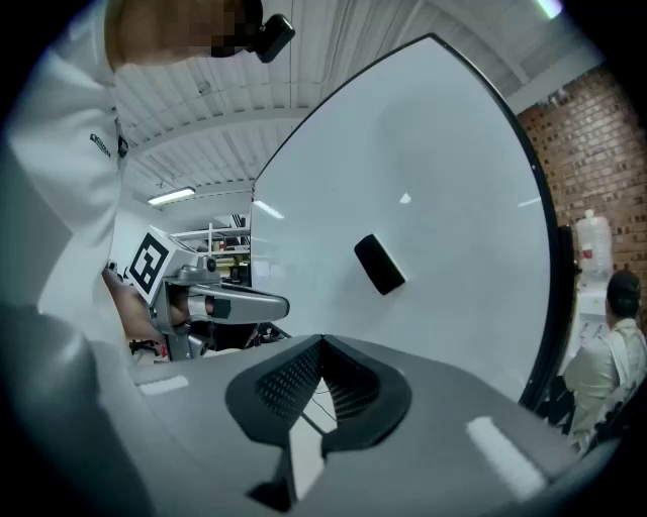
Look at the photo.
how far away is pixel (383, 126) from the camera in this shot ~28.3 centimetres
how far away is pixel (317, 338) from the camera in this shot ~9.7 centimetres
how far away is pixel (457, 328) from the camera in this shot ~19.3 centimetres
